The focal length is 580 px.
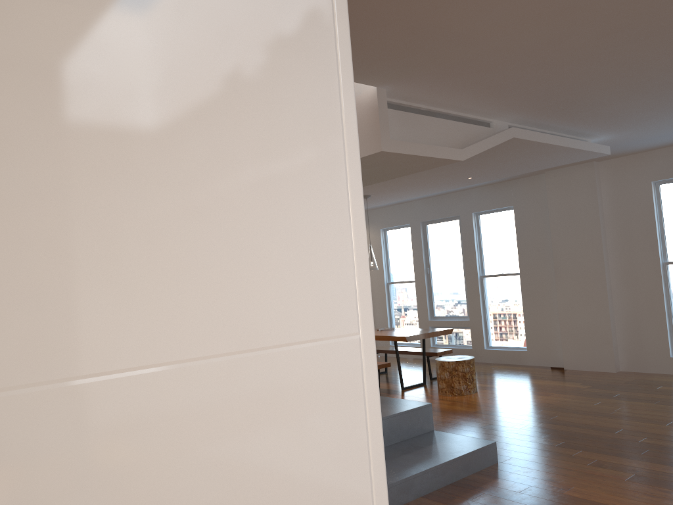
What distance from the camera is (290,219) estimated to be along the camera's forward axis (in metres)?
0.81

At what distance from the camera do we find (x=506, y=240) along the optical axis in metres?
8.80

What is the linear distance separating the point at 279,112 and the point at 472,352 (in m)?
8.84

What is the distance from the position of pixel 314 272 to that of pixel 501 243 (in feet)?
27.7

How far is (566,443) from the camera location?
15.1ft

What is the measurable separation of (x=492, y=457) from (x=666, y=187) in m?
4.64

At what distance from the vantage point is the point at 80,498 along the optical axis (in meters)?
0.60

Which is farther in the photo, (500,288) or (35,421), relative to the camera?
(500,288)

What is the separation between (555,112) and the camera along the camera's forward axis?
4956 mm

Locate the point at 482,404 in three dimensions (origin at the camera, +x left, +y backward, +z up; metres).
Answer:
(-1.56, -6.22, -1.62)

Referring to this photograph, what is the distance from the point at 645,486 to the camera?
11.9 feet

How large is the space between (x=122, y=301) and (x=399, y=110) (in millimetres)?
3849

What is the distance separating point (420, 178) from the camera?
669 cm

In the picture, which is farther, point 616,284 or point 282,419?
point 616,284

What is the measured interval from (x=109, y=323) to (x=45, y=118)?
0.75 feet

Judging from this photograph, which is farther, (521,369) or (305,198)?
(521,369)

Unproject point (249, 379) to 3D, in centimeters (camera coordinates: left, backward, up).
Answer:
(11, -75, -16)

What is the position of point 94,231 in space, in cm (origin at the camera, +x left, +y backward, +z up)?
(26, -64, 2)

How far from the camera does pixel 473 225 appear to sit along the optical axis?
9117 mm

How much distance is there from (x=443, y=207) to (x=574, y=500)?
6.46 m

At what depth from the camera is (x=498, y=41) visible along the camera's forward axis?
3.32m

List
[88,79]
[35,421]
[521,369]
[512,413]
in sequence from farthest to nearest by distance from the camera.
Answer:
[521,369], [512,413], [88,79], [35,421]

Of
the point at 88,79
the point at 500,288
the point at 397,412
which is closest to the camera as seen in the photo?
the point at 88,79
